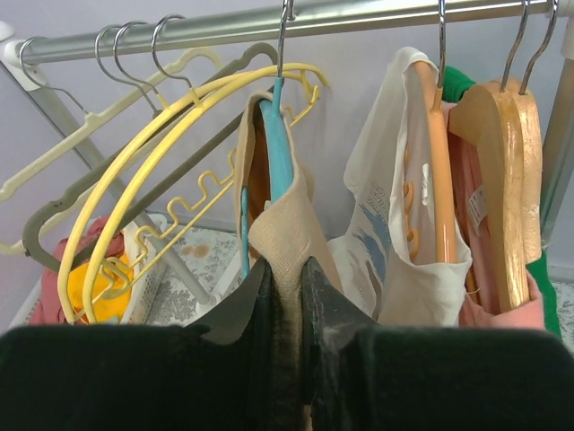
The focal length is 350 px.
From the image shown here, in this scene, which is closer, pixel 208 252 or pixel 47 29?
pixel 47 29

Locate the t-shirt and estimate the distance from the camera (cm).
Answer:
(287,224), 14.1 cm

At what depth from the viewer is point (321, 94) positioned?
1.688 feet

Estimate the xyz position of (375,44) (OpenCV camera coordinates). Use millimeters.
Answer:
(106, -217, 433)

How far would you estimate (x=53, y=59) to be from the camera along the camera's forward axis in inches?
13.24

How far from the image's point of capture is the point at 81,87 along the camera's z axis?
67.7 centimetres

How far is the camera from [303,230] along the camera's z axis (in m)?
0.14

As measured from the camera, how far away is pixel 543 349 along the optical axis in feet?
0.11

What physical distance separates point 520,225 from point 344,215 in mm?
494

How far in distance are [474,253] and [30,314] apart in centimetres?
82.9

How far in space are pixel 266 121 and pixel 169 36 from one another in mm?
127

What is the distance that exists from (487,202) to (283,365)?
18.1 centimetres

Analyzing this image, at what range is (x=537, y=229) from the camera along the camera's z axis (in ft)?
0.70

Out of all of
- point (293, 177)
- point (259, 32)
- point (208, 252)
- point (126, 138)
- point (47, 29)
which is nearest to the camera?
point (293, 177)

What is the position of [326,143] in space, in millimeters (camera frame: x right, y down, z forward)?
(61, -126, 580)

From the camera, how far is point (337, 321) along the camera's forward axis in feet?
0.27

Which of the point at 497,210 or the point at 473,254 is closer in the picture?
the point at 497,210

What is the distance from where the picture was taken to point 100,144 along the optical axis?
2.640 feet
